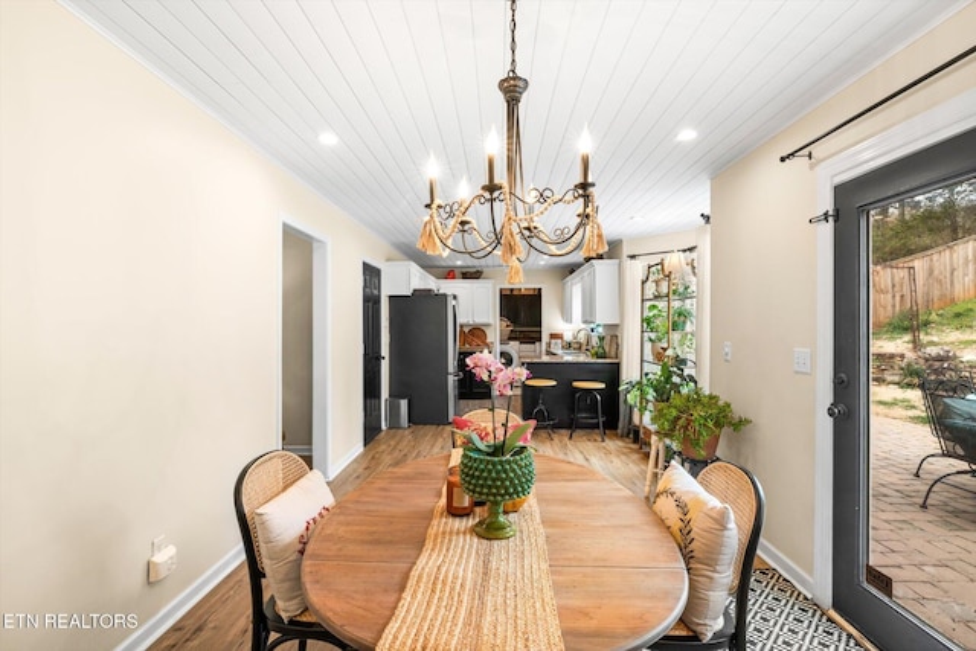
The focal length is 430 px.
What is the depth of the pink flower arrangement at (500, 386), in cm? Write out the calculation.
Endpoints: (489, 352), (489, 455)
Actual size: about 31.0 cm
Size in the image = 455 - 352 = 103 px
Distance from the camera = focal length * actual size / size in the image = 430 * 31.0 / 103 = 129.4 cm
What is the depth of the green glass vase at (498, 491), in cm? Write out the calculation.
Endpoints: (494, 455), (494, 540)
Actual size: about 23.6 cm
Size in the image = 540 - 455 = 85 px
Distance from the camera = focal length * actual size / size in the image = 430 * 23.6 / 85 = 119.4 cm
